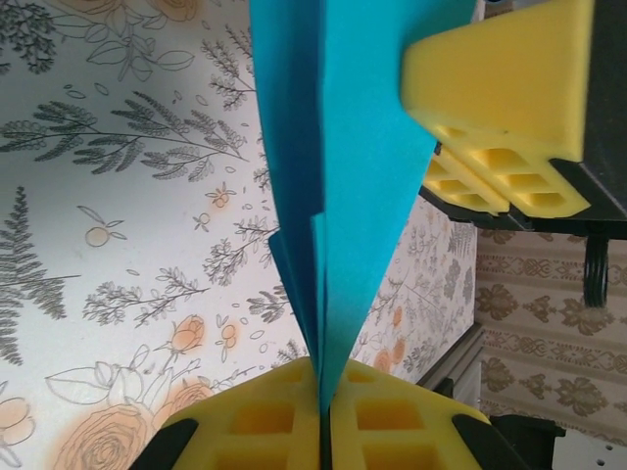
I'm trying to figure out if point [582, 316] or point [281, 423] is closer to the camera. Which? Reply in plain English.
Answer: Should be point [281, 423].
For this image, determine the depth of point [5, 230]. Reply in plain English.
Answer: Around 12.7 centimeters.
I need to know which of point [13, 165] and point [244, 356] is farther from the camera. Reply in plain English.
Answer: Point [244, 356] is the farther one.
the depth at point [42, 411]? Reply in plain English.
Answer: Looks like 13.9 centimeters.
